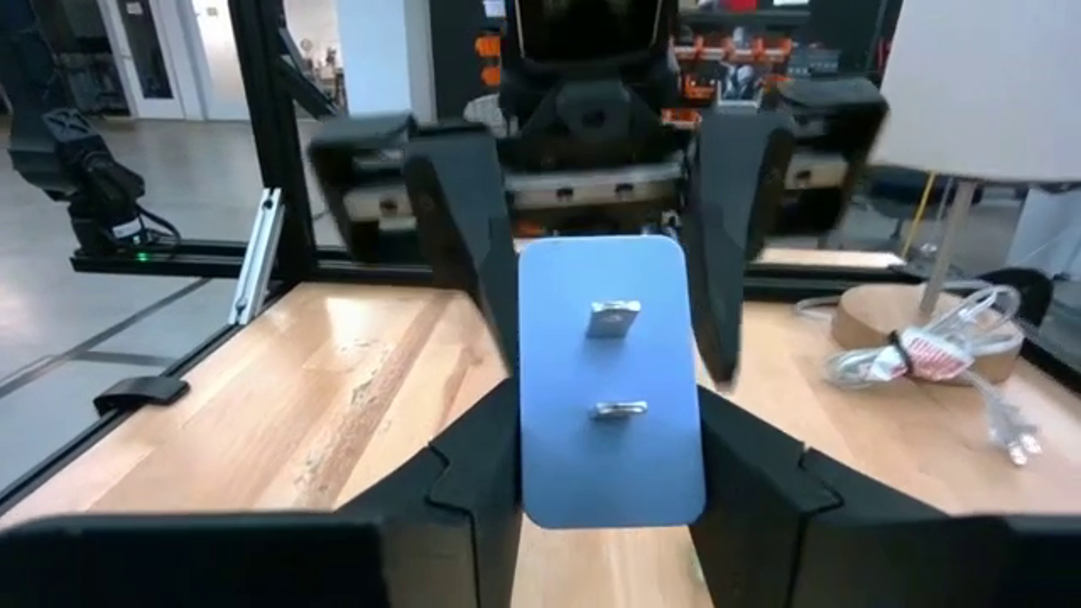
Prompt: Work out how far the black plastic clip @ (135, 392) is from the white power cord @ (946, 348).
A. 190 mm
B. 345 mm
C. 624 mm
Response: C. 624 mm

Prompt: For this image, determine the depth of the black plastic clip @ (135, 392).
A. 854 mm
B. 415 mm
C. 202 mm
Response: B. 415 mm

